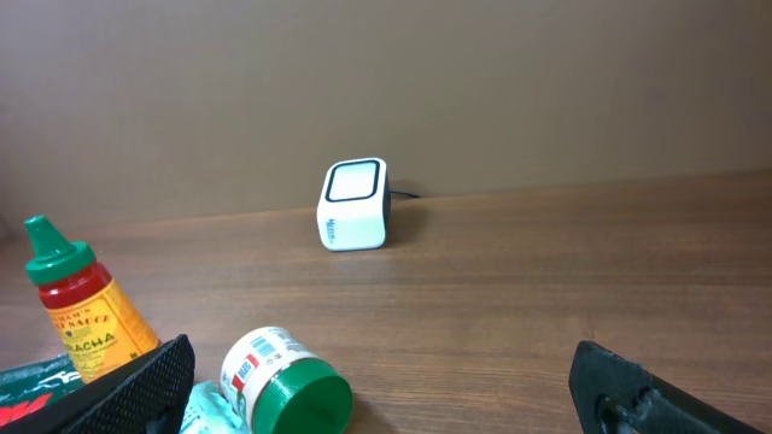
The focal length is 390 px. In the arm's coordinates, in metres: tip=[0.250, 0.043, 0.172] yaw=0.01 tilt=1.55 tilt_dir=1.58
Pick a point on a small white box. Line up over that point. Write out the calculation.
Small white box: pixel (355, 199)
Where the gripper would land: below the picture
Error right in the picture ≈ -0.059 m
Error up in the picture ≈ 0.400 m
Picture right, in the arm's axes = (cos(yaw), sin(yaw)) = (cos(0.01), sin(0.01)) = (1.000, 0.010)
Picture up, in the arm's axes = (-sin(yaw), cos(yaw)) = (-0.010, 1.000)
Move = error right × picture right + error up × picture up = -0.059 × (1.000, 0.010) + 0.400 × (-0.010, 1.000) = (-0.063, 0.399) m
New position = tip + move = (0.250, 0.043) + (-0.063, 0.399) = (0.187, 0.442) m
Distance to move = √((-0.063)² + 0.399²) = 0.404 m
Lined up already (within 0.02 m)? 0.404 ≥ 0.02, so no
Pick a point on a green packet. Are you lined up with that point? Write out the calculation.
Green packet: pixel (36, 383)
Where the gripper would land: below the picture
Error right in the picture ≈ -0.355 m
Error up in the picture ≈ 0.185 m
Picture right, in the arm's axes = (cos(yaw), sin(yaw)) = (cos(0.01), sin(0.01)) = (1.000, 0.010)
Picture up, in the arm's axes = (-sin(yaw), cos(yaw)) = (-0.010, 1.000)
Move = error right × picture right + error up × picture up = -0.355 × (1.000, 0.010) + 0.185 × (-0.010, 1.000) = (-0.357, 0.181) m
New position = tip + move = (0.250, 0.043) + (-0.357, 0.181) = (-0.107, 0.224) m
Distance to move = √((-0.357)² + 0.181²) = 0.400 m
Lined up (within 0.02 m)? 0.400 ≥ 0.02, so no
